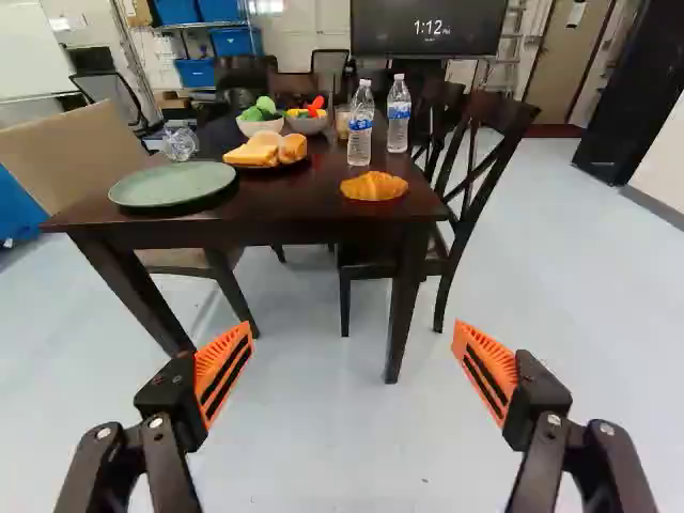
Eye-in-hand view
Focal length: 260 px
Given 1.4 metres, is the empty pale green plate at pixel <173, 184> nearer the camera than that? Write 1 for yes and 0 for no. 1
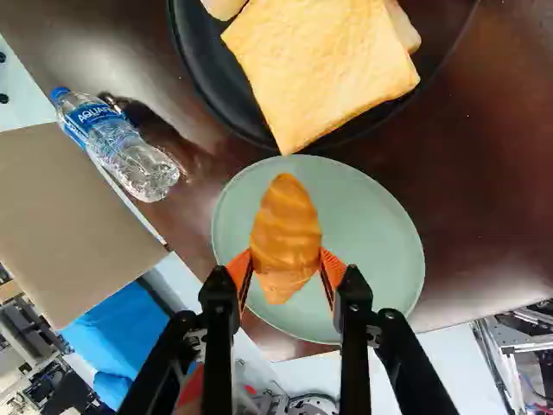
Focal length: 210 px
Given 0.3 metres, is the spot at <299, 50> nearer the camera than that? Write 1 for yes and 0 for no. 1
